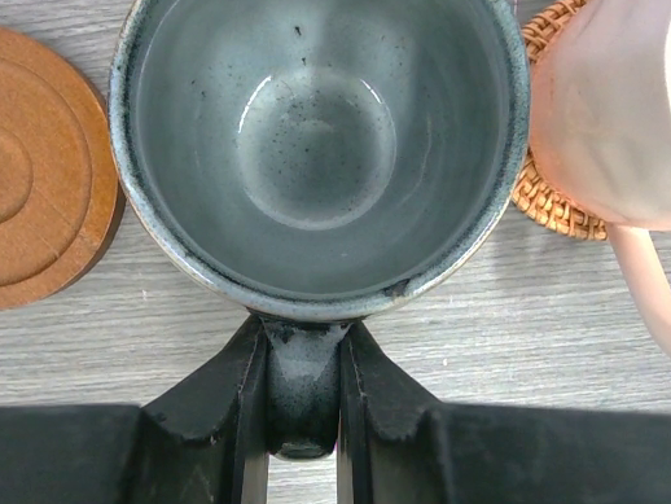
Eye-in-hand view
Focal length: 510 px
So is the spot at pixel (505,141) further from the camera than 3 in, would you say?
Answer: Yes
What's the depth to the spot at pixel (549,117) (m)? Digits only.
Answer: 0.171
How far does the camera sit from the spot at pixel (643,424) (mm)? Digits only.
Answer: 35
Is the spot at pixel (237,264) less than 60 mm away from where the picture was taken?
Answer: No
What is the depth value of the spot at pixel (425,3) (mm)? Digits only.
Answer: 109
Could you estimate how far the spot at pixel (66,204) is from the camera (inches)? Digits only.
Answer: 7.6
